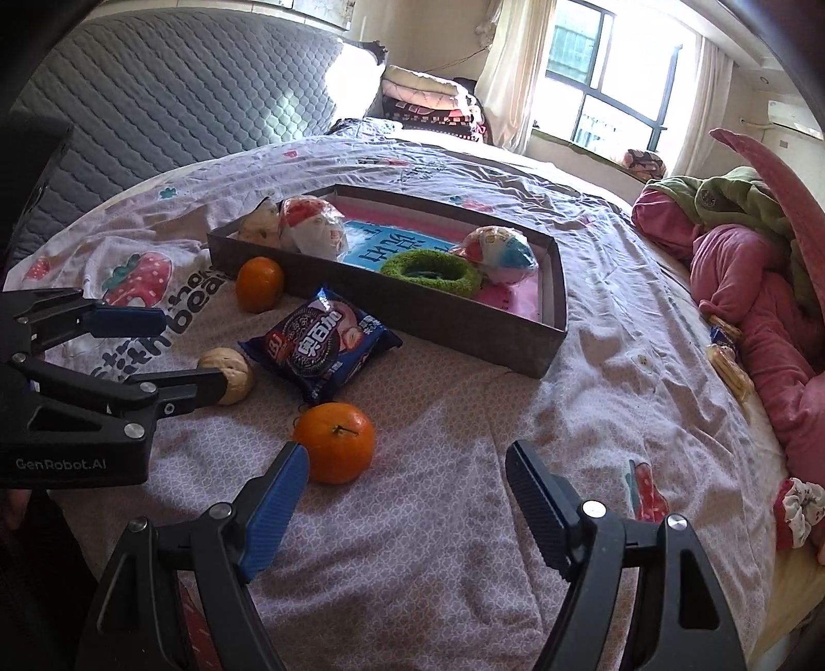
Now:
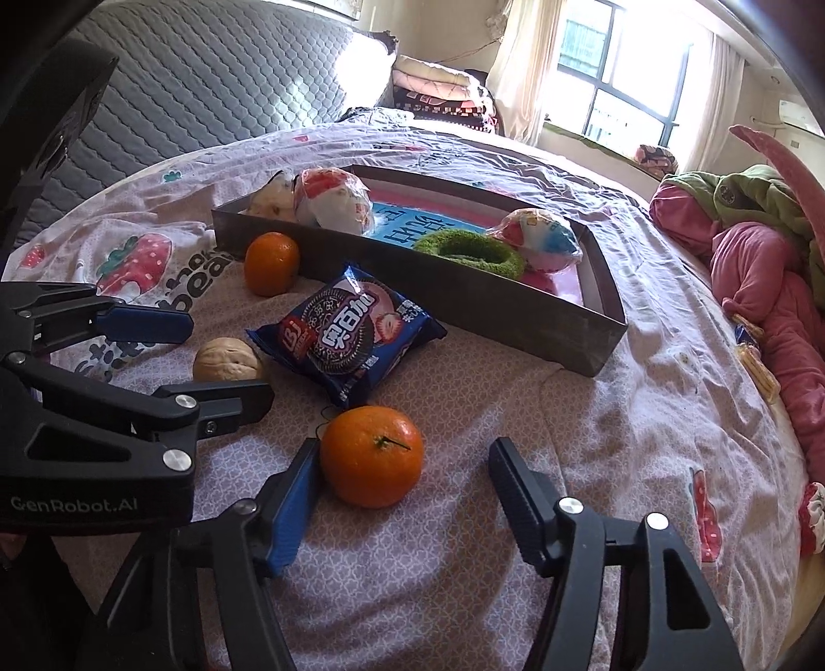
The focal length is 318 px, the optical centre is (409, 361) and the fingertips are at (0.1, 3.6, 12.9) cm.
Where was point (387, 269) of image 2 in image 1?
[355, 288]
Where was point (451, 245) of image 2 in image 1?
[416, 264]
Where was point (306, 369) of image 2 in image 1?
[286, 373]
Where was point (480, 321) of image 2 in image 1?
[435, 331]
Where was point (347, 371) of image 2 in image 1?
[318, 374]
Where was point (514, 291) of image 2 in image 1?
[462, 306]
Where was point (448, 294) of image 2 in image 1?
[407, 310]
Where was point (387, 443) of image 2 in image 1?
[342, 430]
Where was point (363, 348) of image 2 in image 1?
[330, 356]
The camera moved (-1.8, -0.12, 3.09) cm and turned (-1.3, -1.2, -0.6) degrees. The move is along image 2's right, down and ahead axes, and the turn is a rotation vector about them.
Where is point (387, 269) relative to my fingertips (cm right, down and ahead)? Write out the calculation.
Same point in image 1: (355, 288)
Lens distortion: small
Corrected for the turn = (355, 288) rotated by (1.3, 1.2, 0.6) degrees = (362, 280)
Parallax in x = 362 - 387 = -25 px
Pixels from centre = 362 - 409 = -47 px
Depth = (focal length · move right - pixels from centre · move ahead) / parallax = (318 · (-1.8) - (-47) · 3.09) / (-25) = (-572.4 - (-145.23)) / (-25) = -427.17 / (-25) = 17.1 cm
Right of the camera ≈ -1.2 cm
Down from the camera ≈ -5.1 cm
From the fingertips = (right, down, depth) - fingertips = (-1.2, -5.1, 17.1) - (0.1, 3.6, 12.9) = (-1.3, -8.7, 4.2) cm
If I closed now, would that point be between the fingertips? no
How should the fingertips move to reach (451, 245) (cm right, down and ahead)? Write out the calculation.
Same point in image 1: (416, 264)
Lens distortion: too large to triangulate
Depth ≈ 21.1 cm
Right of the camera ≈ 2.9 cm
Down from the camera ≈ -8.1 cm
From the fingertips = (right, down, depth) - fingertips = (2.9, -8.1, 21.1) - (0.1, 3.6, 12.9) = (2.8, -11.7, 8.2) cm
If I closed now, would that point be between the fingertips? no
